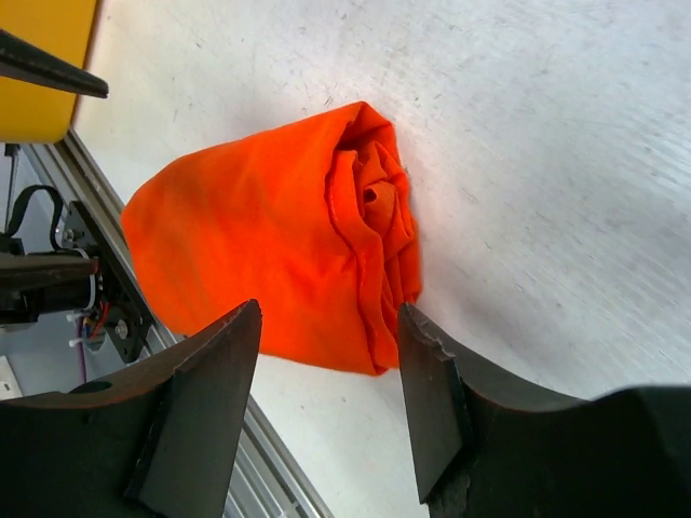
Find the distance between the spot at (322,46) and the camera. approx. 0.244 m
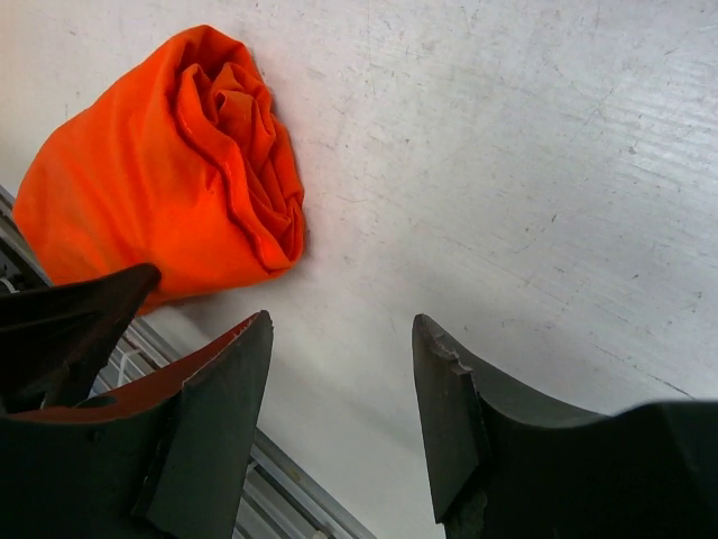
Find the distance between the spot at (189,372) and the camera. approx. 0.093 m
